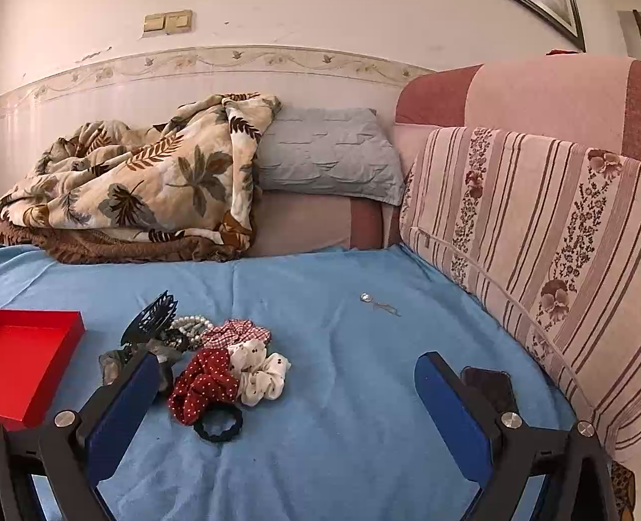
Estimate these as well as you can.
The checked scrunchie seen at (238, 333) is at a depth of 402 millimeters.
The photo places the striped cushion seen at (543, 243) at a depth of 368 millimeters.
Between the phone seen at (491, 389) and the spot at (345, 500), the more distant from the lens is the phone seen at (491, 389).
Relative to the camera, the red dotted scrunchie seen at (205, 389) sits at a depth of 276 millimeters.
The photo places the white scrunchie seen at (262, 374) at a depth of 335 millimeters.
